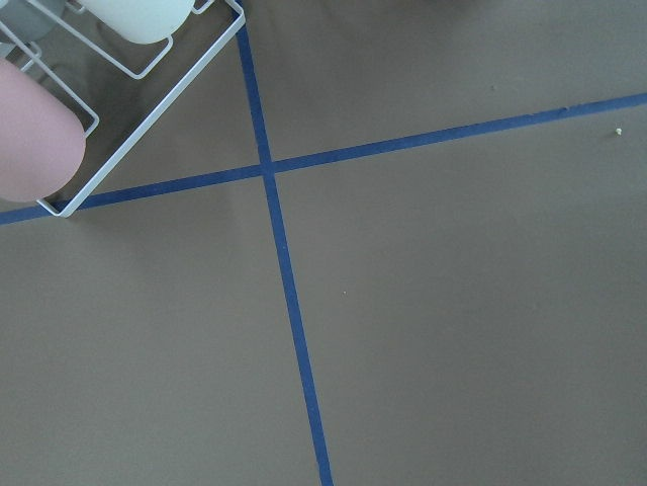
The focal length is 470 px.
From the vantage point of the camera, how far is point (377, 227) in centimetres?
40.3

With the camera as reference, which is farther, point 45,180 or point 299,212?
point 299,212

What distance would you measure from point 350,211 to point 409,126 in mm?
90

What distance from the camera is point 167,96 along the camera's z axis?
1.272 ft

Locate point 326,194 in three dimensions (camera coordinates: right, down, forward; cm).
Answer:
(0.2, -4.3, 40.1)

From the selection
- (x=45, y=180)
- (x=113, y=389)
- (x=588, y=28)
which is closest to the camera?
(x=45, y=180)

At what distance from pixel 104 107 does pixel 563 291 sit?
1.382ft

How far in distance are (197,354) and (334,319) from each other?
11.8cm

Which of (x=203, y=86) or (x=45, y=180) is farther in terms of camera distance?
(x=203, y=86)

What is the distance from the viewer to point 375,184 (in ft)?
1.324

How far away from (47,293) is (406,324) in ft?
0.989

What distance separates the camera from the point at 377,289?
402 millimetres

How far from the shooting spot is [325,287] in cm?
40.0

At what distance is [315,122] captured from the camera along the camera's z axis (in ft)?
1.320

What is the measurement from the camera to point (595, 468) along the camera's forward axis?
40.7cm

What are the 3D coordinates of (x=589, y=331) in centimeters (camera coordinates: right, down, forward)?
(23.2, 7.5, 40.9)

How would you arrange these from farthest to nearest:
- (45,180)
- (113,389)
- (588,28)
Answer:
(588,28) → (113,389) → (45,180)

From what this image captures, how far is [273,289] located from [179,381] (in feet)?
0.357

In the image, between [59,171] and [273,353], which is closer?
[59,171]

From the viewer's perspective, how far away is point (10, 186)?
0.995 feet

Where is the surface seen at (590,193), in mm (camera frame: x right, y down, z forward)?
(234, -45, 412)

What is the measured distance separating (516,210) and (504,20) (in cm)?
16.6

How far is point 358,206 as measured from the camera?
1.320 feet
